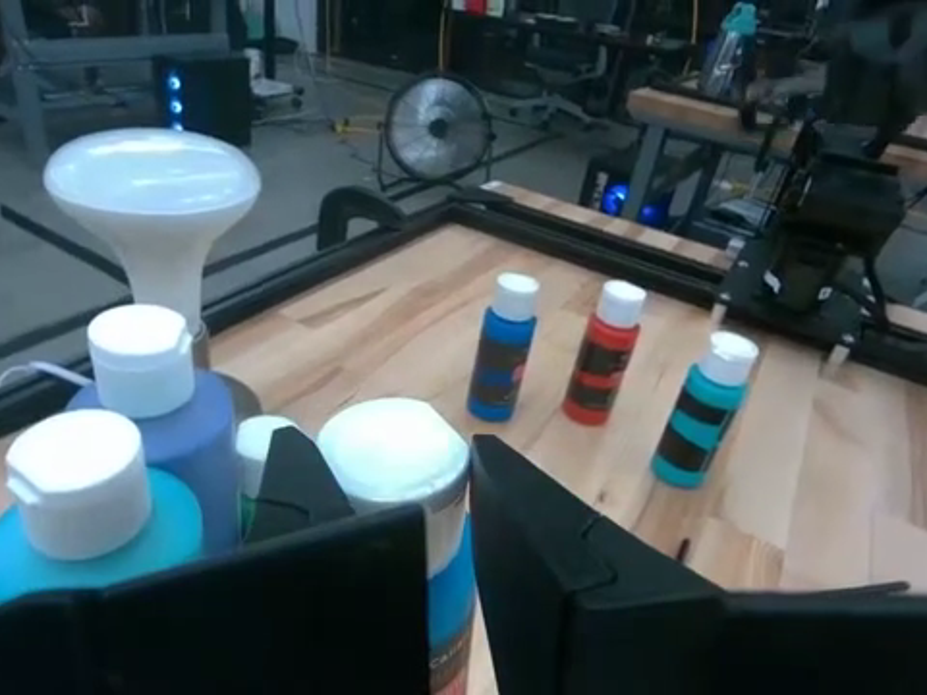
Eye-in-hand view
To make 'the red bottle at (613,334) is ___ the camera than the white-capped blue bottle at (167,394)' false, which would you put in the blank, closer to or farther from?
Closer to
If the white-capped blue bottle at (167,394) is handed over to where the red bottle at (613,334) sits, which way does it travel in the image, left or right?
Right
Shifting my gaze from the red bottle at (613,334) to the white-capped blue bottle at (167,394) in this shot, do my eyes move left or right?
Left
If a robot cleared objects in order of distance from the camera, farthest first, would the red bottle at (613,334) be cleared before the white-capped blue bottle at (167,394)?
Yes
